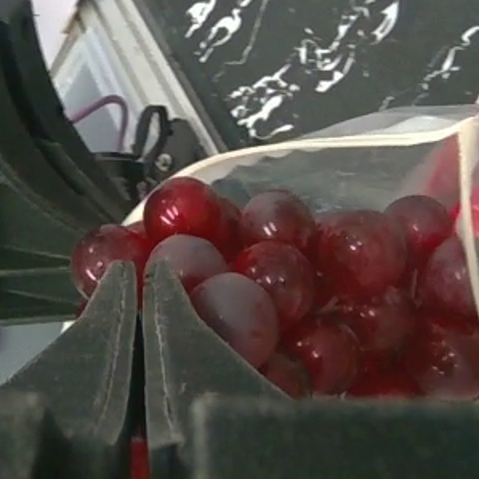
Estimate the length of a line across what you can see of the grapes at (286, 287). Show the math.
Actual span ≈ 2.0 cm
Edges: (254, 243), (306, 314)
Span in the image = √((306 − 254)² + (314 − 243)²) = 88 px
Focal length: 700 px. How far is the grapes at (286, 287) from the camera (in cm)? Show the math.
Depth = focal length × actual span / span in the image = 700 × 2.0 / 88 = 15.9 cm
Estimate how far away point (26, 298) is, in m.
0.239
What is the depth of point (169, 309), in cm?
11.0
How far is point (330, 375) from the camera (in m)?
0.152
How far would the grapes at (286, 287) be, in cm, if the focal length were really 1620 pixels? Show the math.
Depth = focal length × actual span / span in the image = 1620 × 2.0 / 88 = 36.8 cm
